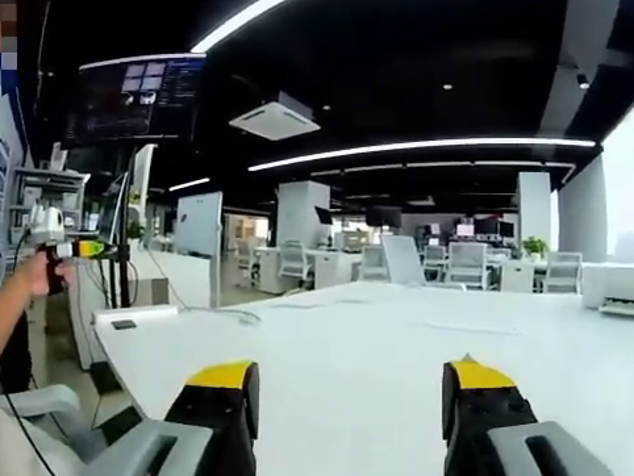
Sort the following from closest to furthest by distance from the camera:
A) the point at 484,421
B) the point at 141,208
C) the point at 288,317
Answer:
1. the point at 484,421
2. the point at 288,317
3. the point at 141,208

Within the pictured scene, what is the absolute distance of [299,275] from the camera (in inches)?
163.97

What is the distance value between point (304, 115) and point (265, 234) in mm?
2639

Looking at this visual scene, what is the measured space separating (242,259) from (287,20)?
4.165 meters

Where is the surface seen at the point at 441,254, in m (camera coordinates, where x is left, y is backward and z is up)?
(-2.464, -5.123, -0.330)

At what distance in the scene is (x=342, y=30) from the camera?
2020mm

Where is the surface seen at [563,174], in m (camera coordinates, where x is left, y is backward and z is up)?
(-4.948, -3.852, 1.342)

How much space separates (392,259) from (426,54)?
215.1 centimetres

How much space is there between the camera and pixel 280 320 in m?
0.636

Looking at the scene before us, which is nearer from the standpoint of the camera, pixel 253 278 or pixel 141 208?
pixel 141 208

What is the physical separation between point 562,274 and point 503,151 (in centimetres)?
274.1

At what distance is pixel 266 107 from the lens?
9.907 feet

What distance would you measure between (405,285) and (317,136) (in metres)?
3.715

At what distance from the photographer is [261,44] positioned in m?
2.218

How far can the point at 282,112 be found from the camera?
316.5 cm

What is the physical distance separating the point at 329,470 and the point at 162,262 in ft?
7.284

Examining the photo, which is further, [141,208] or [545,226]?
[545,226]

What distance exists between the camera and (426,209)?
17.092ft

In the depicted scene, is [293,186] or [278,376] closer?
[278,376]

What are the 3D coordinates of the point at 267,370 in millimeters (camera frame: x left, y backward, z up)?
(77, -371, -193)

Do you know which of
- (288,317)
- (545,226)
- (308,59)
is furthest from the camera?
(545,226)

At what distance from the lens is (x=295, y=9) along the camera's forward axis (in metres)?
1.766

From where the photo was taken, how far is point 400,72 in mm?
2558
